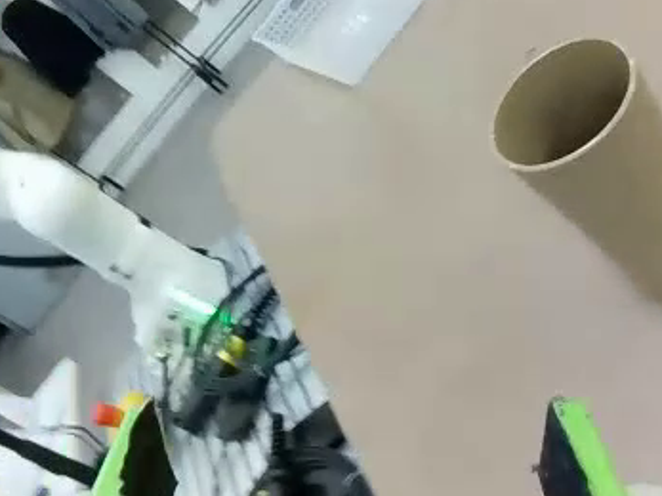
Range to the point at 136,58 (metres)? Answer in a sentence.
From the viewpoint of this photo, the point at 136,58 is 3.837 m away.
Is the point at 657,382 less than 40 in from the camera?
Yes.
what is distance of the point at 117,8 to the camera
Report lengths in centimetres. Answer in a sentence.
Relative to the camera, the point at 117,8 sits at a depth of 353.6 cm.
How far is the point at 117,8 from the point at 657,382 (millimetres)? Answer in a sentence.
The real-world distance between the point at 117,8 and the point at 657,382 is approximately 3710 mm.
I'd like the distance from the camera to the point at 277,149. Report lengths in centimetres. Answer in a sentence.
Looking through the camera, the point at 277,149 is about 93.3 cm away.
